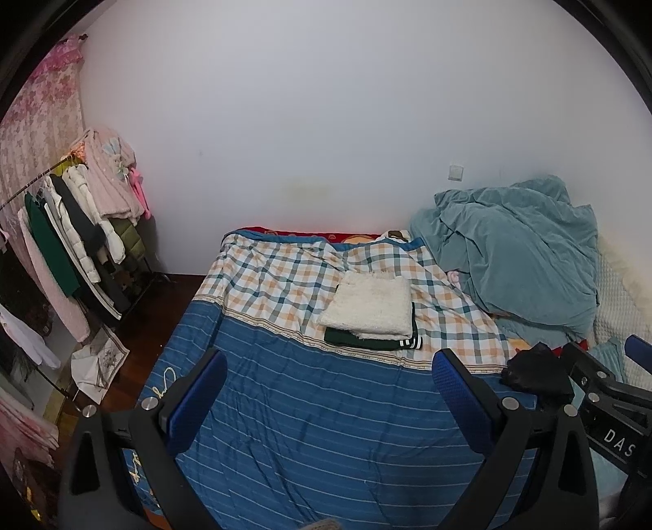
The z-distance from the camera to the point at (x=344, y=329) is 0.863 metres.
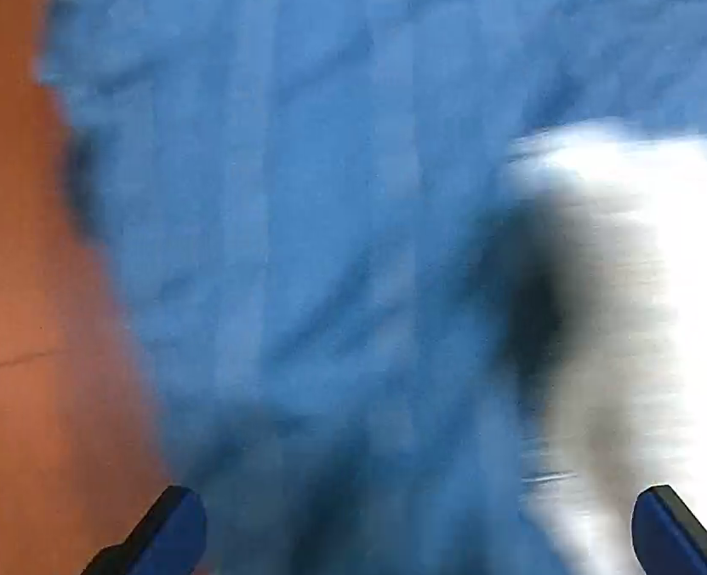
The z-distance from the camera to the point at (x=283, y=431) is 0.213 metres.
